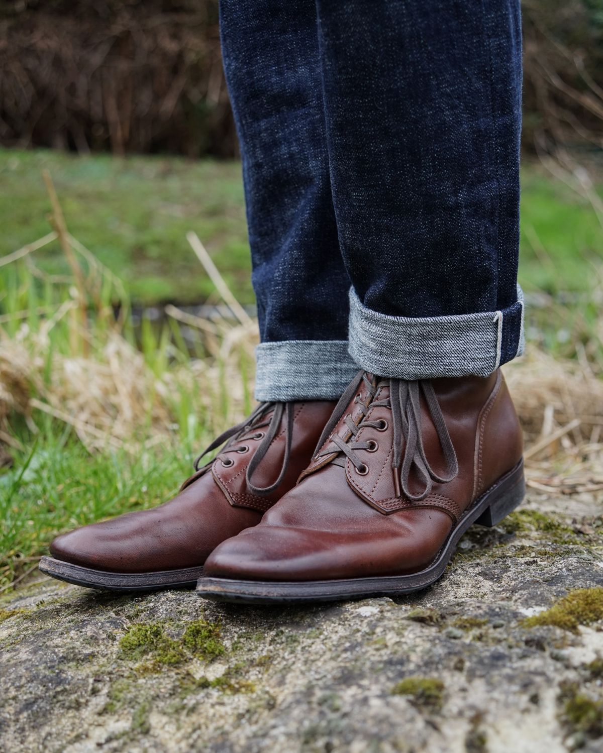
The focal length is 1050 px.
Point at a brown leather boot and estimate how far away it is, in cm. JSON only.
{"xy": [382, 496], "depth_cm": 90.7}
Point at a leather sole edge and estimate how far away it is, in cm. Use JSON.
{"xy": [377, 583], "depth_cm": 86.8}
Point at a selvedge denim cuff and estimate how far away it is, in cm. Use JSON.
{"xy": [435, 341], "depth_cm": 90.5}
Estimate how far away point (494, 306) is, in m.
0.909
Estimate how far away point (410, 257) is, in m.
0.877
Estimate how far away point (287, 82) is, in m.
1.006
